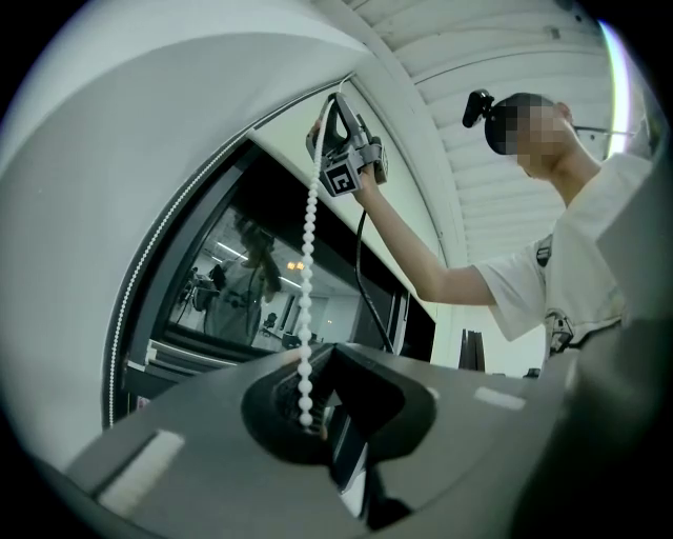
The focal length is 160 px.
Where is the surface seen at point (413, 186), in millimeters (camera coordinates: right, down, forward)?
(593, -616, 1049)

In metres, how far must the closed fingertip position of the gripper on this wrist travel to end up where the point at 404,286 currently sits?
0.672

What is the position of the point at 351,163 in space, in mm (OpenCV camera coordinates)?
(27, -169, 228)

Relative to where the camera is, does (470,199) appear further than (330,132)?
Yes

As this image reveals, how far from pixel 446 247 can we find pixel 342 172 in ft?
6.400

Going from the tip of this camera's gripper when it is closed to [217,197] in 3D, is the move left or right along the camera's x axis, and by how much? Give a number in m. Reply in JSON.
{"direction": "left", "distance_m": 0.210}

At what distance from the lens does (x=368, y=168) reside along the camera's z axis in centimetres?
27.4

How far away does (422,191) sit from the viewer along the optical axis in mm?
1155

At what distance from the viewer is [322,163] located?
25.6cm

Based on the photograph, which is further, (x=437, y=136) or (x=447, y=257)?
(x=447, y=257)

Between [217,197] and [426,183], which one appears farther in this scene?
[426,183]

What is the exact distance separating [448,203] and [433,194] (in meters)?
0.212

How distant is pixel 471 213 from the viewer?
4.621 feet

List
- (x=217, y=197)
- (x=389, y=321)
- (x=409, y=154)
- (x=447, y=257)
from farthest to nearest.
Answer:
(x=447, y=257), (x=409, y=154), (x=389, y=321), (x=217, y=197)

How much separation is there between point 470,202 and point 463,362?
91.53 inches

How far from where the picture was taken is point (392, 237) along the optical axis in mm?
312

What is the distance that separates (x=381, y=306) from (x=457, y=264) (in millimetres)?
2026

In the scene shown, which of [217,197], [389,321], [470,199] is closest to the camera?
[217,197]

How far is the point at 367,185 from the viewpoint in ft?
0.953

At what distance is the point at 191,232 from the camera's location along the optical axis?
0.641 feet

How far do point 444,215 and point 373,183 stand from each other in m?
1.469

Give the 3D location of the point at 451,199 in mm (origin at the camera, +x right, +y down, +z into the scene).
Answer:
(1088, -646, 1221)

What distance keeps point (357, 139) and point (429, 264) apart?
286mm

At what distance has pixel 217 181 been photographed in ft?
0.721

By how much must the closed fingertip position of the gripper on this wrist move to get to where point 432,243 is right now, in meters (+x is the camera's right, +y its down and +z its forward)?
(0.849, -0.271, 1.149)

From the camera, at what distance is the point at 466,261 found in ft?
6.649

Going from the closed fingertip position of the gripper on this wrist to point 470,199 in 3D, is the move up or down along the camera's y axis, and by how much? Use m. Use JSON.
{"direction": "up", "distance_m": 0.777}
